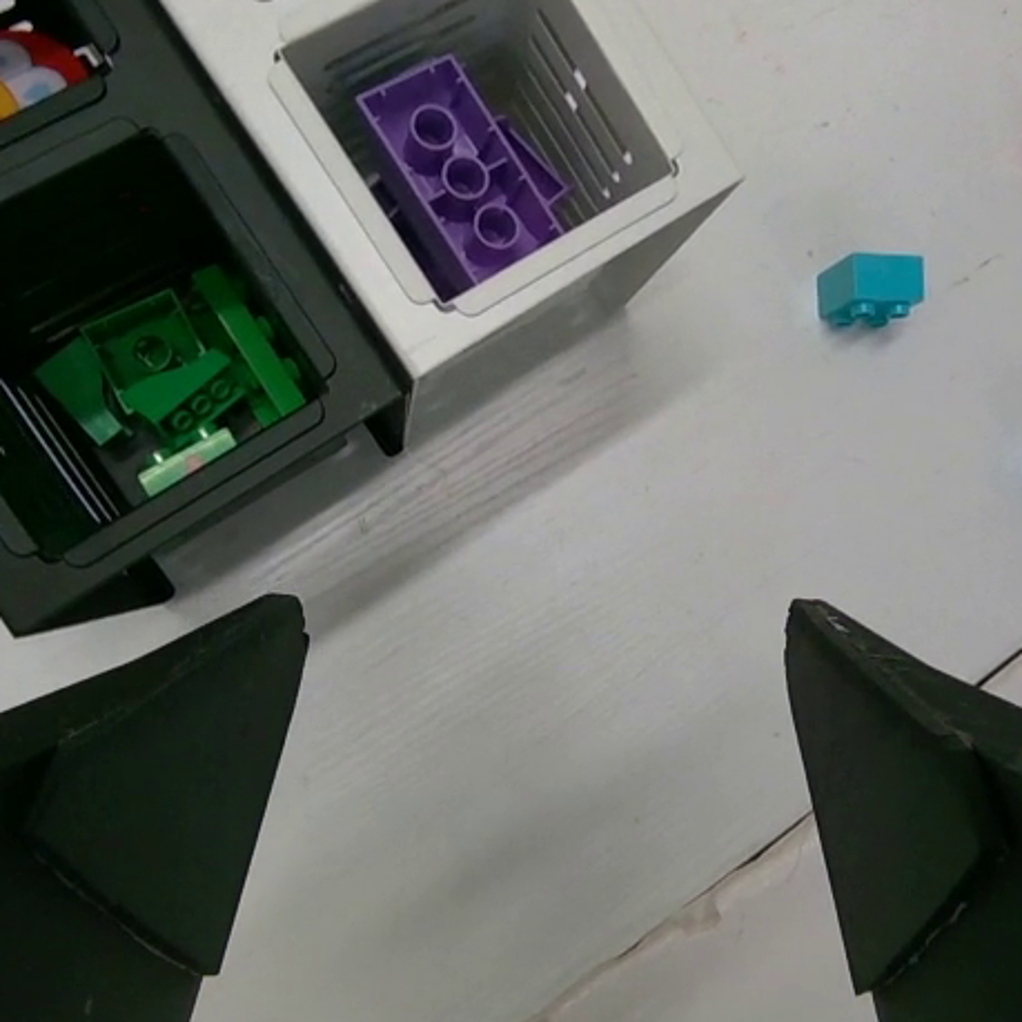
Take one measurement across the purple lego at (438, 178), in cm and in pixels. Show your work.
Physical span ≈ 3.6 cm
Endpoints: (396, 202), (509, 140)
Apparent span = √((509 - 396)² + (202 - 140)²) = 129 px
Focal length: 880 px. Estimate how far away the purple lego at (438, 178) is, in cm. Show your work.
Distance from the camera = focal length × physical span / apparent span = 880 × 3.6 / 129 = 24.6 cm
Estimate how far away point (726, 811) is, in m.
0.36
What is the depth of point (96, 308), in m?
0.27
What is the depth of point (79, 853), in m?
0.09
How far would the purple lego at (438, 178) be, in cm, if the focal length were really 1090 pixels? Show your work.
Distance from the camera = focal length × physical span / apparent span = 1090 × 3.6 / 129 = 30.4 cm
